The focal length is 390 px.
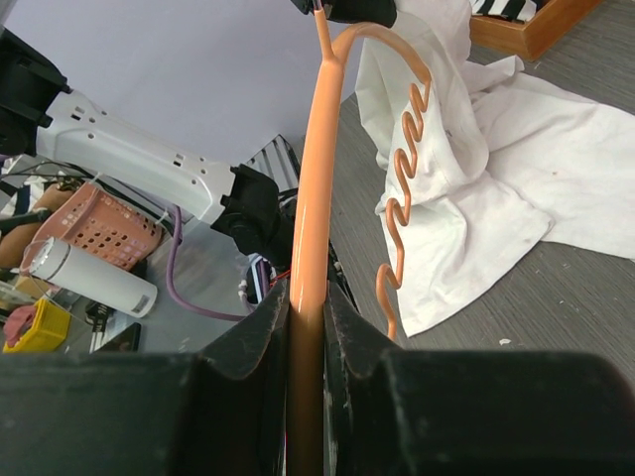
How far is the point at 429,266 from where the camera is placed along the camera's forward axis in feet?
1.380

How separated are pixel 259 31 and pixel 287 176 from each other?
0.244 m

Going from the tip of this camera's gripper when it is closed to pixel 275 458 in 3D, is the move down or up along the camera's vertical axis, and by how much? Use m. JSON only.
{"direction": "down", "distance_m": 0.028}

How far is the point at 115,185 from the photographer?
748 mm

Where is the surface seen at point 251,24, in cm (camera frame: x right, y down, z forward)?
(-10.0, -36.1, 63.9)

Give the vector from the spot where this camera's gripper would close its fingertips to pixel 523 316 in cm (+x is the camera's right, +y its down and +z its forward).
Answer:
(18.8, 4.7, 19.0)

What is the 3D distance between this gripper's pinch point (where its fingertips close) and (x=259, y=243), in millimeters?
338

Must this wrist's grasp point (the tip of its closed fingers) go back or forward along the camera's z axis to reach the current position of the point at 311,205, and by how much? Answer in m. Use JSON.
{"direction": "back", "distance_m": 0.022}

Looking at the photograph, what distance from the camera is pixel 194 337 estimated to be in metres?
0.618

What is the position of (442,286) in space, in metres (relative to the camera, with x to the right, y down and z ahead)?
(0.131, 0.044, 0.393)

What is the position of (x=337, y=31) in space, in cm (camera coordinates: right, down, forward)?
(4.5, -36.6, 67.1)

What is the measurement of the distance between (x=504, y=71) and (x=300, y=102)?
40.7cm

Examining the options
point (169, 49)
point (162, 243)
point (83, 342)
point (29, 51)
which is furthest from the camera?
point (83, 342)

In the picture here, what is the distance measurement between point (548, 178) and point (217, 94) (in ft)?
1.829

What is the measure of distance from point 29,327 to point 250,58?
348.2cm

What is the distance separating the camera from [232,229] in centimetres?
45.9

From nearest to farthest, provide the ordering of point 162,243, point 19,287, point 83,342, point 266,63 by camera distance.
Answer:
point 266,63 < point 162,243 < point 83,342 < point 19,287

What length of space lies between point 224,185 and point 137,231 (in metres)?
0.482

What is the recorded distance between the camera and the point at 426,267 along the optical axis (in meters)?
0.423

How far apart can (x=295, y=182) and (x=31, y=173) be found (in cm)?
46.5

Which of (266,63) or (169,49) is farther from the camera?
(266,63)

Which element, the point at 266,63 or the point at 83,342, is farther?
the point at 83,342

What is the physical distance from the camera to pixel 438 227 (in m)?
0.433

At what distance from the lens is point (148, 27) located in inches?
23.96

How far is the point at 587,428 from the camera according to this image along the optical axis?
1.21 inches

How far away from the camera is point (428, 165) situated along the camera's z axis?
403 mm
